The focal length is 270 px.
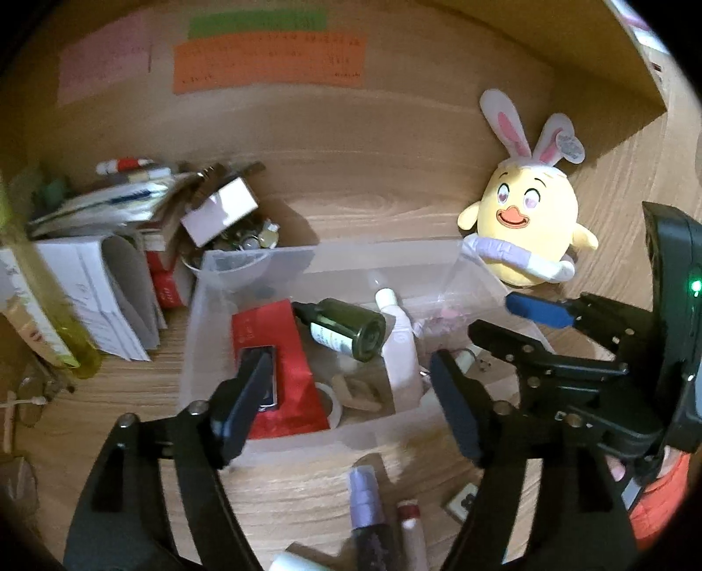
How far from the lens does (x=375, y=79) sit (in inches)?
9.42

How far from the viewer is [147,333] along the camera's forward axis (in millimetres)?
195

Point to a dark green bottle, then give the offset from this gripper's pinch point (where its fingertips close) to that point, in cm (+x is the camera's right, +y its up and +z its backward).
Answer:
(347,330), offset (-0.2, 0.0, -6.8)

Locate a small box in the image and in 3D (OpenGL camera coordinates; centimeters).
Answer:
[220,211], at (-12.1, 6.7, -22.4)

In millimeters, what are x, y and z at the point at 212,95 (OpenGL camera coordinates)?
(-145, 197, -204)

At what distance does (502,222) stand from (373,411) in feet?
0.902

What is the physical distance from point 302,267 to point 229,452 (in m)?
0.186

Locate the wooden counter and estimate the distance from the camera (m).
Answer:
[395,207], 0.362 m

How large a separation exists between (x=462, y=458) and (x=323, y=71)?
1.276 feet

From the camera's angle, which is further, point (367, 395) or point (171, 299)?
point (171, 299)

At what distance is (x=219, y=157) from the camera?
9.96 inches

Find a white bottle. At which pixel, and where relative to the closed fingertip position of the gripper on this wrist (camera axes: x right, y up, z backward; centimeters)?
(399, 347), offset (4.3, -2.0, -9.3)

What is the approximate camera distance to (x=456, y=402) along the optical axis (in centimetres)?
8.3

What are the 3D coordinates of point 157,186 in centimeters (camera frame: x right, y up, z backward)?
(-15.1, 7.6, -16.1)

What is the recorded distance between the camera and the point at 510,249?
10.96 inches

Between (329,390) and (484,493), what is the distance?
0.149 metres

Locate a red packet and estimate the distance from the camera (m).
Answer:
(272, 338), 0.201 m

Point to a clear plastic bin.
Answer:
(281, 264)

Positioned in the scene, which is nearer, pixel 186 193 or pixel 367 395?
pixel 367 395

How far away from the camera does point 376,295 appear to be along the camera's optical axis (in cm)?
27.7

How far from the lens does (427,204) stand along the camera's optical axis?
374 mm

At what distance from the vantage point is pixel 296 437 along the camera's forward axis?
111 mm

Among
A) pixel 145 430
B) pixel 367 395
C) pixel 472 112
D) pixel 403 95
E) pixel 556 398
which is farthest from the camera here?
pixel 472 112
